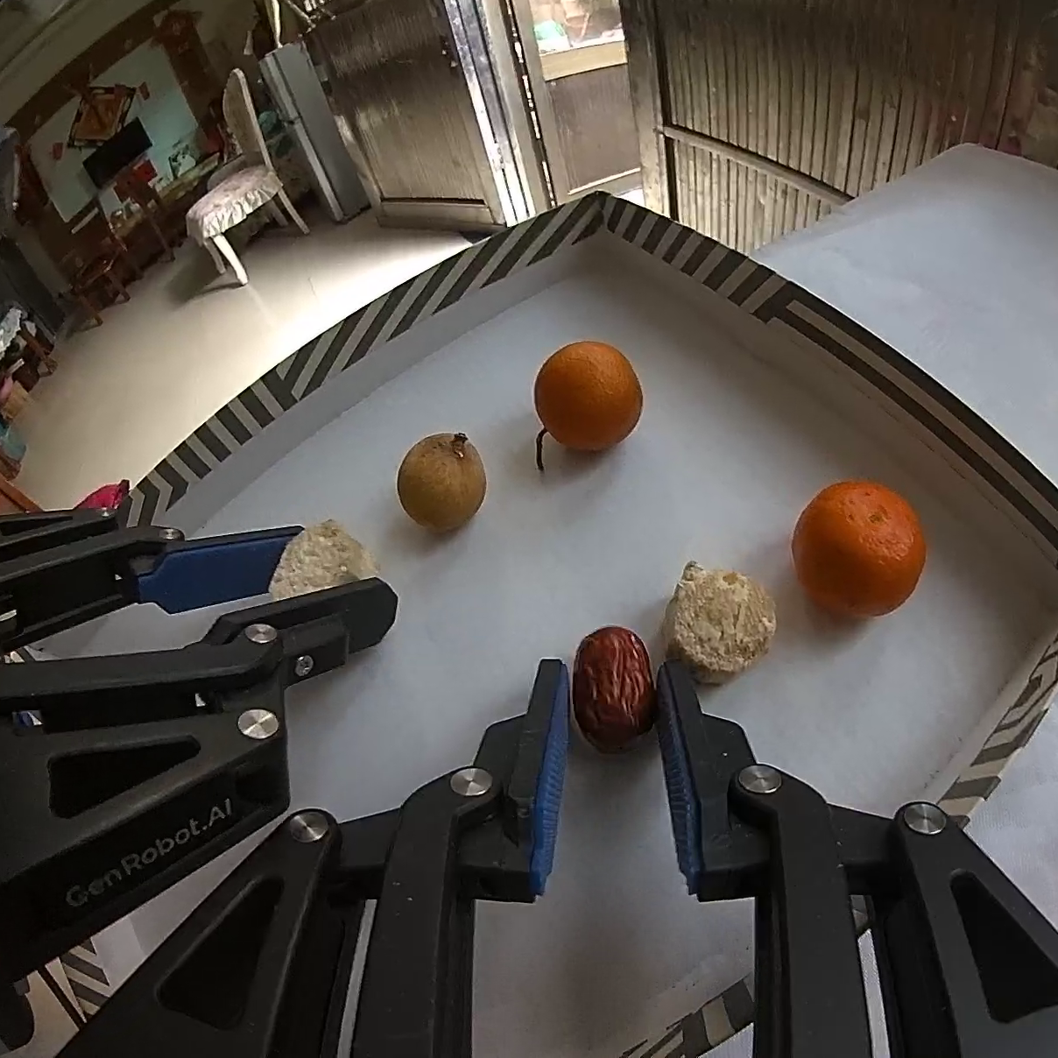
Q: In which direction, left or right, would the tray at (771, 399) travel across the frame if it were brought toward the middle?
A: left
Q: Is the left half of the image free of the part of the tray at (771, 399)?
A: yes
